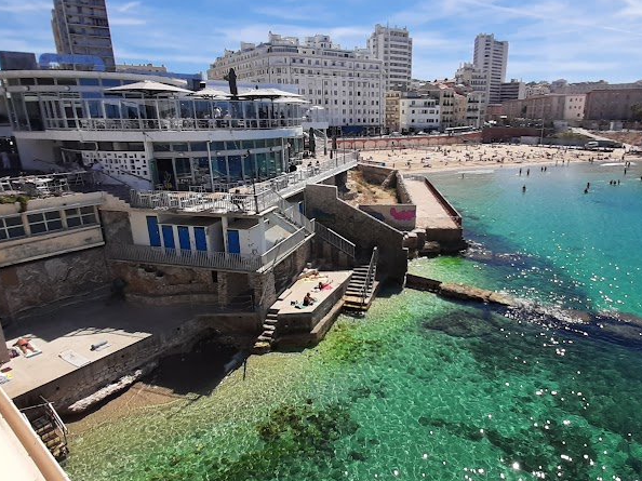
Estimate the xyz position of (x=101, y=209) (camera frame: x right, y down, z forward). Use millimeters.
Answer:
(-10210, -1448, 22599)

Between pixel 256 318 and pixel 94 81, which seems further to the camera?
pixel 94 81

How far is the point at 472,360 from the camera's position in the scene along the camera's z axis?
1898 centimetres

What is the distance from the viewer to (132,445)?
15.2m

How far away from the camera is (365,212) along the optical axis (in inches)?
1153

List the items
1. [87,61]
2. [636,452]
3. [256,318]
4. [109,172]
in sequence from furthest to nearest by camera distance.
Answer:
[87,61]
[109,172]
[256,318]
[636,452]

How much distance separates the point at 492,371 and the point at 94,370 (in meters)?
15.5

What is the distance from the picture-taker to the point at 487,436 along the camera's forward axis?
1472 cm

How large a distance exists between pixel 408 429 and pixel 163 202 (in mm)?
14222

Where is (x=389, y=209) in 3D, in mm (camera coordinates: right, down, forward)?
(4976, -2164, 30862)

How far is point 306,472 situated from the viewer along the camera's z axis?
45.2 ft

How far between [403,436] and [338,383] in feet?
12.0

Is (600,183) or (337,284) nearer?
(337,284)

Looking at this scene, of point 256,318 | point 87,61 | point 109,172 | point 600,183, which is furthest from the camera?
point 600,183

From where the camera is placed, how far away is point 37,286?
21307mm

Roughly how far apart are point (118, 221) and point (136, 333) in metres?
6.31

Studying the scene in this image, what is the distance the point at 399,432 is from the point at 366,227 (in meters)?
14.7

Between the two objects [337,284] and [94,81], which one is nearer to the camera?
[337,284]

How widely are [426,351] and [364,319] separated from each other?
412cm

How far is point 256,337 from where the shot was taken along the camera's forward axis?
67.0 feet

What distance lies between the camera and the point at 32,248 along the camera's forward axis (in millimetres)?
20986

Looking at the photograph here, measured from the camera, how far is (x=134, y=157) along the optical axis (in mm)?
25631

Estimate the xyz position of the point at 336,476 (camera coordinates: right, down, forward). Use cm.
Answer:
(56, 725, 1358)
